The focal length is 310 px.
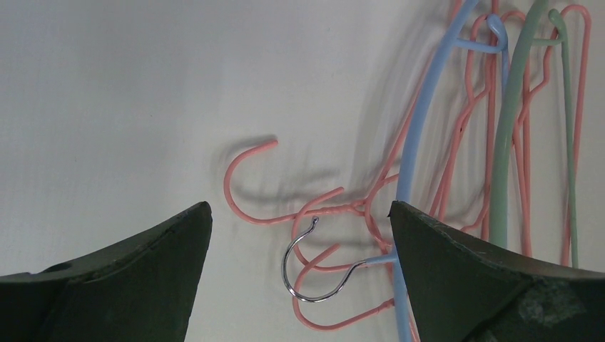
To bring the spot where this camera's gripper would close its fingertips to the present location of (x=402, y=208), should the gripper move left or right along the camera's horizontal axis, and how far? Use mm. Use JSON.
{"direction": "right", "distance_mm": 45}

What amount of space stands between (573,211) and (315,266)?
0.26 m

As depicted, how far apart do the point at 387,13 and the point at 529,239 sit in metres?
0.24

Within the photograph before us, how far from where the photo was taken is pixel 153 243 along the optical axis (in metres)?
0.09

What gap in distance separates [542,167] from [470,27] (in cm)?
14.4

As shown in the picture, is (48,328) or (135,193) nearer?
(48,328)

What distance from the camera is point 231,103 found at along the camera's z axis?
0.21 meters

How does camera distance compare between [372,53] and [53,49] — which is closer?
[53,49]

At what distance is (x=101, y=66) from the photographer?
18.5 centimetres

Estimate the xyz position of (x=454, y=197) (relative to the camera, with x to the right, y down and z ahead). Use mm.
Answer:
(126, 21, 255)

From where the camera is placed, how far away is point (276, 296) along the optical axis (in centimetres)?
21.8

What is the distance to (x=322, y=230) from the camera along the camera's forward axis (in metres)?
0.23

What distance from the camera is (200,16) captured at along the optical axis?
0.652 ft

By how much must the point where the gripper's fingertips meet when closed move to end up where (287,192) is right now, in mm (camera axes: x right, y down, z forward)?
(-10, -4, 68)

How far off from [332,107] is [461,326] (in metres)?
0.17

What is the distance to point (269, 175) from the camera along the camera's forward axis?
0.21 m

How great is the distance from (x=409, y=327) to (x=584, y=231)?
0.21 meters

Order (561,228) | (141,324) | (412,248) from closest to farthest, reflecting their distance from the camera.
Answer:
1. (141,324)
2. (412,248)
3. (561,228)

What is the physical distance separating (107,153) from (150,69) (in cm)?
5.9

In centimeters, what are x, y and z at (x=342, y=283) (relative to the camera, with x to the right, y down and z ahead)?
(2.6, 7.5, 20.6)

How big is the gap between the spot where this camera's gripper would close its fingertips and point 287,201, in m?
0.07

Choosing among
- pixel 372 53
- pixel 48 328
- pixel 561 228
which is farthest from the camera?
pixel 561 228

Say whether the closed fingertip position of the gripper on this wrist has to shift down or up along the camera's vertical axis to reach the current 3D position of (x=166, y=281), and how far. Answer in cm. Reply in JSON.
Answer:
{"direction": "down", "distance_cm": 1.8}

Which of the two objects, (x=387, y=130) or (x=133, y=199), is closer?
(x=133, y=199)

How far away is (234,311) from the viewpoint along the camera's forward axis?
21.1 cm

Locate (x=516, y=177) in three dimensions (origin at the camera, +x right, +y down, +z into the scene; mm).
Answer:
(190, 4, 271)

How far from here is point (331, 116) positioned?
224mm
